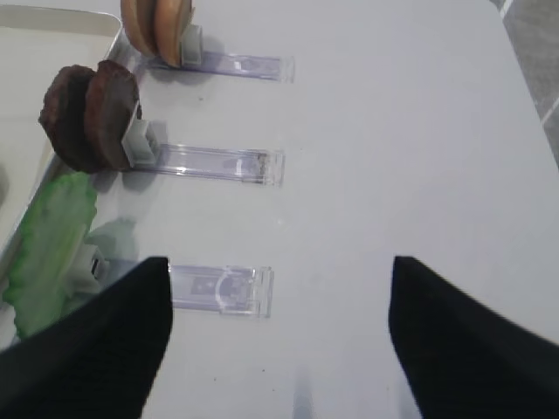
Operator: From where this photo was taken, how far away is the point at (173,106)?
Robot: 45 centimetres
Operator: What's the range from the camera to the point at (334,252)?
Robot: 36 centimetres
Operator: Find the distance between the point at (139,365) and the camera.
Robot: 10 centimetres
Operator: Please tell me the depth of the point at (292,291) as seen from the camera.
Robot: 34 centimetres
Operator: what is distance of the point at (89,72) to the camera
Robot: 36 centimetres
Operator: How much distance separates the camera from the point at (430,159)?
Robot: 43 centimetres
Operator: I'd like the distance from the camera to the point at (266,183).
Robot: 40 centimetres
